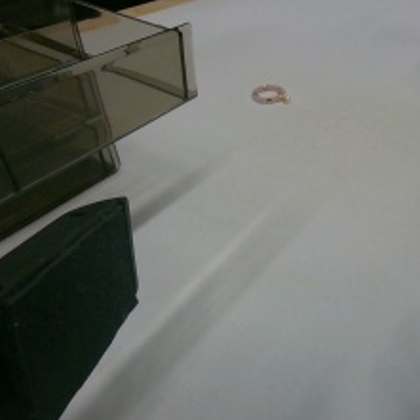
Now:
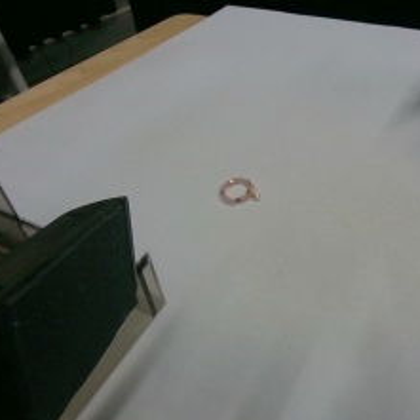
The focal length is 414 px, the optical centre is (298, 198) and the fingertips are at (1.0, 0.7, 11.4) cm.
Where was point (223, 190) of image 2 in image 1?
[257, 92]
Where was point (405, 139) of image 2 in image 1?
out of view
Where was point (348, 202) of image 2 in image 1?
[373, 113]
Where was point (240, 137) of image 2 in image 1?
[277, 59]
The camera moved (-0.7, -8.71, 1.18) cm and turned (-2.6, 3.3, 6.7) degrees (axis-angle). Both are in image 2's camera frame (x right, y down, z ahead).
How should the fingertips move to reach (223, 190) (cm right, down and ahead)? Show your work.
Match in image 1: (257, 92)
Lens distortion: small
With the camera's turn undone = (257, 92) rotated by (2.6, -3.3, -6.7) degrees = (219, 78)
Parallax in y = 78 - 190 = -112 px
Pixels from centre = 78 - 198 = -120 px
Depth = (focal length × move down - pixels from centre × move ahead) / parallax = (414 × (-8.71) - (-120) × 1.18) / (-112) = (-3605.94 - (-141.6)) / (-112) = -3464.34 / (-112) = 30.9 cm
Right of the camera = (x - centre x) × depth / focal length = (223 - 298) × 30.9 / 414 = -5.6 cm
Down from the camera = (y - centre y) × depth / focal length = (190 - 198) × 30.9 / 414 = -0.6 cm
From the fingertips = (right, down, depth) - fingertips = (-5.6, -0.6, 30.9) - (1.0, 0.7, 11.4) = (-6.6, -1.3, 19.5) cm
Between the fingers? no
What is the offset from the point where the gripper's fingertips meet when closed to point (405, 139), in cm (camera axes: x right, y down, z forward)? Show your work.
Match in image 1: out of view, so can't triangulate
Estimated depth ≈ 35.7 cm
Right of the camera = (x - centre x) × depth / focal length = (405 - 298) × 35.7 / 414 = 9.2 cm
Down from the camera = (y - centre y) × depth / focal length = (139 - 198) × 35.7 / 414 = -5.1 cm
From the fingertips = (right, down, depth) - fingertips = (9.2, -5.1, 35.7) - (1.0, 0.7, 11.4) = (8.2, -5.8, 24.3) cm
Between the fingers? no
